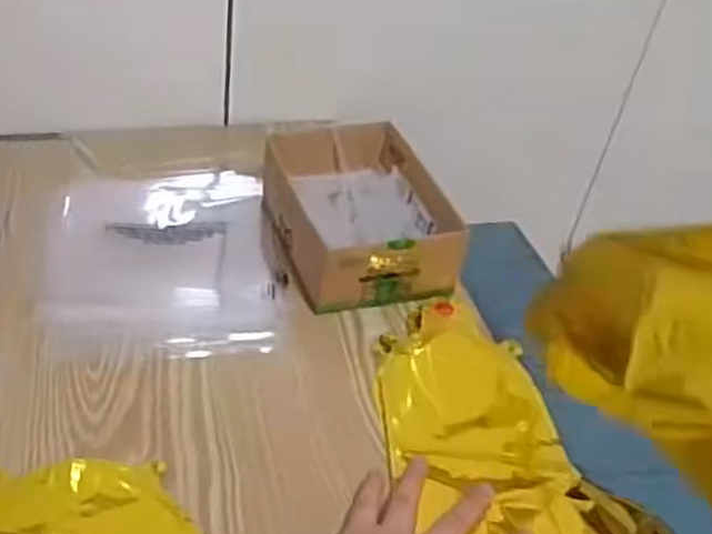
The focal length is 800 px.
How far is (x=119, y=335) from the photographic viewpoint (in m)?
0.632

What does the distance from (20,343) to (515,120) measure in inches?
26.72

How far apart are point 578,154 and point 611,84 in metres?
0.091

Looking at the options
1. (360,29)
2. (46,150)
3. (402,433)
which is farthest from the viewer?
(360,29)

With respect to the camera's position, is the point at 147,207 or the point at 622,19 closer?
the point at 147,207

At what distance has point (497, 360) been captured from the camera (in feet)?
2.190

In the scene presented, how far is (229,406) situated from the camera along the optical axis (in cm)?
59.5

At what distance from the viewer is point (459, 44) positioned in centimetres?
99.2

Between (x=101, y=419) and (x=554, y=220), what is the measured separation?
2.350ft

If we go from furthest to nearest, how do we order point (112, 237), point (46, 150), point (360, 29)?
point (360, 29), point (46, 150), point (112, 237)

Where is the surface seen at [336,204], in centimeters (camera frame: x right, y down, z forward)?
(-2.4, -5.7, 76.2)

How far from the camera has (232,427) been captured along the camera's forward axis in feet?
1.902

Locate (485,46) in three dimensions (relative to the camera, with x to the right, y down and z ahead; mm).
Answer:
(139, -256, 997)

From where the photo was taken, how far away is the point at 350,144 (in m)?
0.793

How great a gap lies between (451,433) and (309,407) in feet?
0.333

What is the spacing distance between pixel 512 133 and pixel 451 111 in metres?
0.081

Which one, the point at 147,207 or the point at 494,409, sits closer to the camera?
the point at 494,409

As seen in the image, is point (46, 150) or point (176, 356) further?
point (46, 150)

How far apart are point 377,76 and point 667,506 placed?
0.550 m

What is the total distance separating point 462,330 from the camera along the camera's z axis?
2.242 ft

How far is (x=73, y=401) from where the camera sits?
22.53 inches

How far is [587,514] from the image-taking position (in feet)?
1.886

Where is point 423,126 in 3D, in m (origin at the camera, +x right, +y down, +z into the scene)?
(0.073, -0.173, 1.040)
